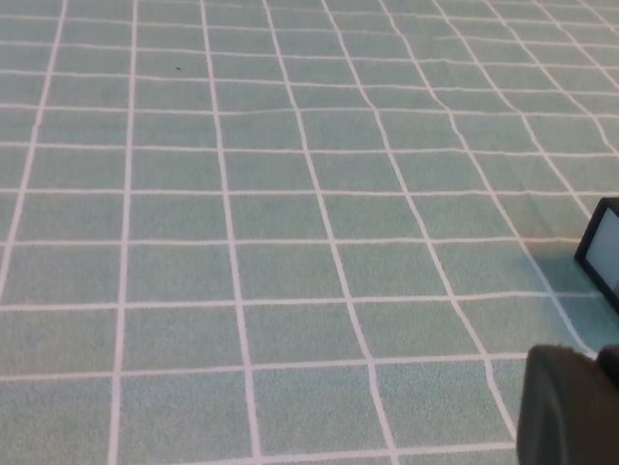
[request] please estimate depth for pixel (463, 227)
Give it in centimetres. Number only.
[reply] 36.8
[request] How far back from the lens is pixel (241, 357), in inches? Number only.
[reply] 11.2
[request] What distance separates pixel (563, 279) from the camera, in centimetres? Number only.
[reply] 34.3
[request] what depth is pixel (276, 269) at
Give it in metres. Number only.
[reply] 0.327
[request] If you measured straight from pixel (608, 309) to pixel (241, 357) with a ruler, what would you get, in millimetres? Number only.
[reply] 168
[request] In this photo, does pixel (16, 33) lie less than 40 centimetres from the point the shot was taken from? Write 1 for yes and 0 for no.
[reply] 0
